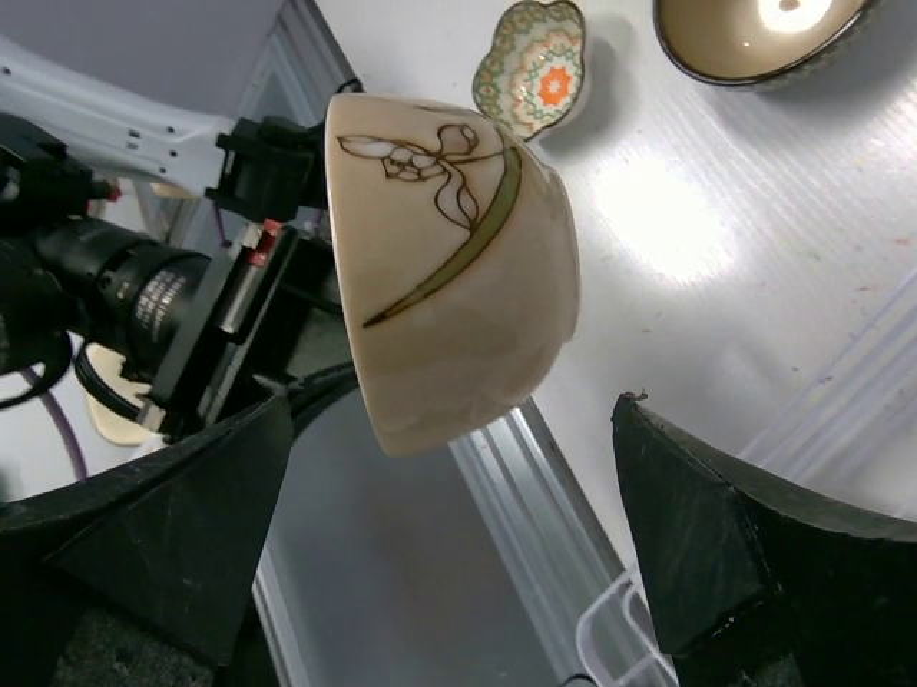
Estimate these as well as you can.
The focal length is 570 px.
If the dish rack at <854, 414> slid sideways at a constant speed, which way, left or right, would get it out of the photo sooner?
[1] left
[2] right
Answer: 2
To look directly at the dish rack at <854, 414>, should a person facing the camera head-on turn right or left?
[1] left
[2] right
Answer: 1
